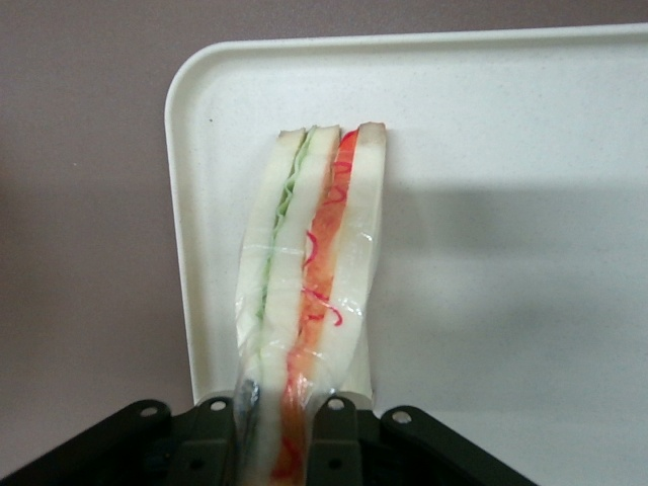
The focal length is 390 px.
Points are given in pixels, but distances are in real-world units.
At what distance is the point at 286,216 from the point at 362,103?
6.9 cm

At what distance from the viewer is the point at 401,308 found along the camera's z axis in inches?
7.85

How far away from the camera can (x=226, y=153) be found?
0.194 m

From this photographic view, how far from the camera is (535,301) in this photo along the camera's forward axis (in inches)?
7.35

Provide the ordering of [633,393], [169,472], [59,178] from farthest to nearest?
[59,178] > [633,393] > [169,472]

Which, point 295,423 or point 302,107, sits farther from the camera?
point 302,107

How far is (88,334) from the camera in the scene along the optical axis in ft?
0.792

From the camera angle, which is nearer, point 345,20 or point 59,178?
point 345,20

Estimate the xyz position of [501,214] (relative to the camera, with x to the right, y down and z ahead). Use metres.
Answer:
(0.080, -0.016, 0.179)

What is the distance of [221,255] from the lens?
210 millimetres

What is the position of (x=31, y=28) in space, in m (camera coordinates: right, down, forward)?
(-0.148, -0.110, 0.198)

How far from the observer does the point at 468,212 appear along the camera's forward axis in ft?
0.596

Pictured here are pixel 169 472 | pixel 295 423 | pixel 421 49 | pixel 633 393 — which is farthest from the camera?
pixel 633 393

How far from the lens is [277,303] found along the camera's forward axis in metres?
0.130

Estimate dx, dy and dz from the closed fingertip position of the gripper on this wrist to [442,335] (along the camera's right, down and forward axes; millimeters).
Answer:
(71, -8, 36)

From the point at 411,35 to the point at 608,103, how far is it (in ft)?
0.281

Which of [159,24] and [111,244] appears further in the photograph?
[111,244]

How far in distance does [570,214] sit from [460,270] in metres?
0.054

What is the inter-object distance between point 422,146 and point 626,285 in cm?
11.2

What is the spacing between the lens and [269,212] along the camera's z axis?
0.149 m

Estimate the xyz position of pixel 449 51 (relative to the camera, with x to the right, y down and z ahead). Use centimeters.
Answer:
(5.2, -8.3, 16.5)

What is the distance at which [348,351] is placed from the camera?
125 millimetres

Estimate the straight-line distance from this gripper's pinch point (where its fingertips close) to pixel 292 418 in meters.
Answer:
0.050

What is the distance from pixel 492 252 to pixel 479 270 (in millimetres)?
11

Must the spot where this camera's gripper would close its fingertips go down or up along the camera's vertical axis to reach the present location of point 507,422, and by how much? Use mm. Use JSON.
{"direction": "down", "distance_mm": 39}

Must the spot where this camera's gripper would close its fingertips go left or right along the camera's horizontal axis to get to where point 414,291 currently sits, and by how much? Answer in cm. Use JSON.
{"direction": "right", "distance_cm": 5.6}

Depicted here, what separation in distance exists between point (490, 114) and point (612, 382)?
0.142 meters
